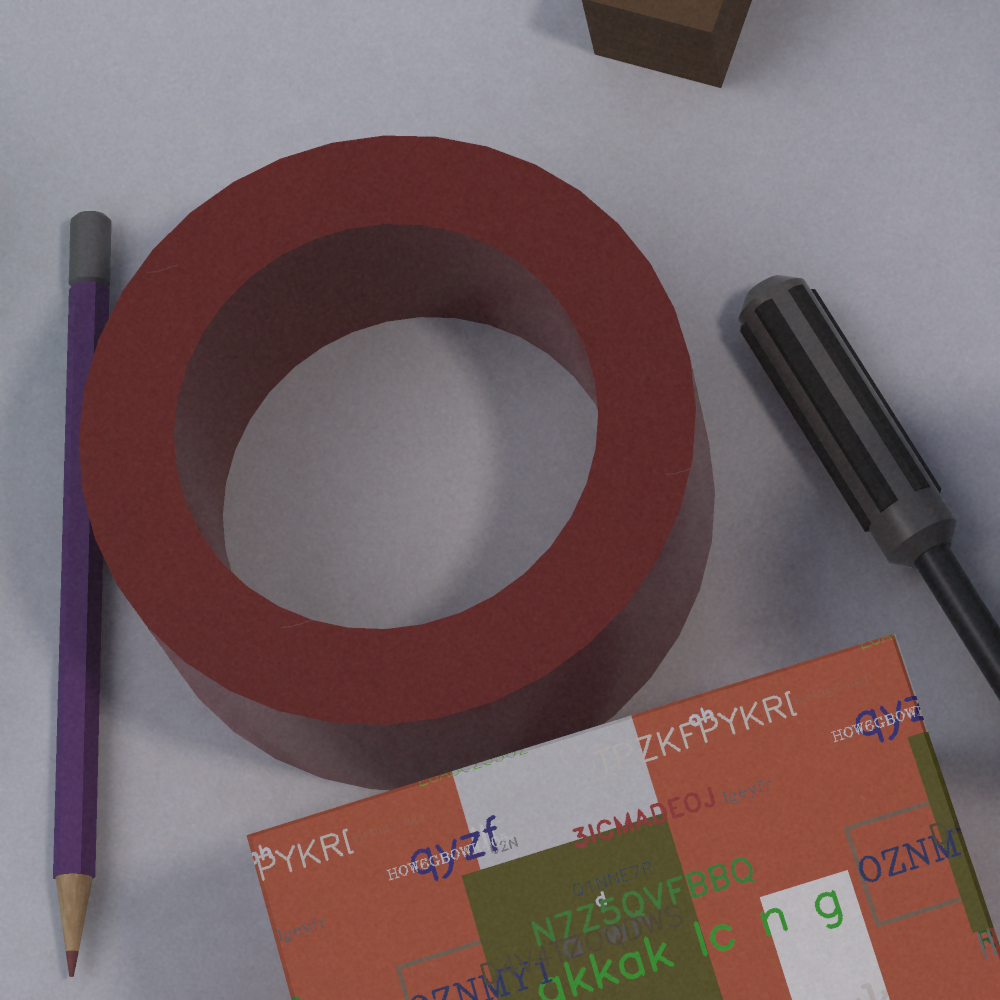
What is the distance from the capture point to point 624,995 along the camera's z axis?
672 mm

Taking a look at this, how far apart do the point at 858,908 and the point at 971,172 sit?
0.177m

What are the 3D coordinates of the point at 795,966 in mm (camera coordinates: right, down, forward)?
(48, 75, 670)

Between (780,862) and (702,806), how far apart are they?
0.052 feet

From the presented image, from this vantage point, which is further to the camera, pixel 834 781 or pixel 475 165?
pixel 475 165

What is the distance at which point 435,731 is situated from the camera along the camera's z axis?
2.381 feet

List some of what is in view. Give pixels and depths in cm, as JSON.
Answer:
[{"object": "pencil", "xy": [79, 596], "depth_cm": 77.6}]

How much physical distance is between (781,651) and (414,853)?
0.109 meters

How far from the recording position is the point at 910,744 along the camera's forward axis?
679 millimetres

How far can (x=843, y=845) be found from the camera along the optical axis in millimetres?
675

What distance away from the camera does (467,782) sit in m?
0.686

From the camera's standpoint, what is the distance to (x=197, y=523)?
742mm

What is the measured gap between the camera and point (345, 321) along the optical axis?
0.787 meters

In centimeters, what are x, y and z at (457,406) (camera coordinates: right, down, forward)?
(-0.8, -1.8, 78.6)

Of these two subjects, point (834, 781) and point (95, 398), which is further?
point (95, 398)

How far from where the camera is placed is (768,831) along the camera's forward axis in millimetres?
677

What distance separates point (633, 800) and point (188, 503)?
10.9 cm
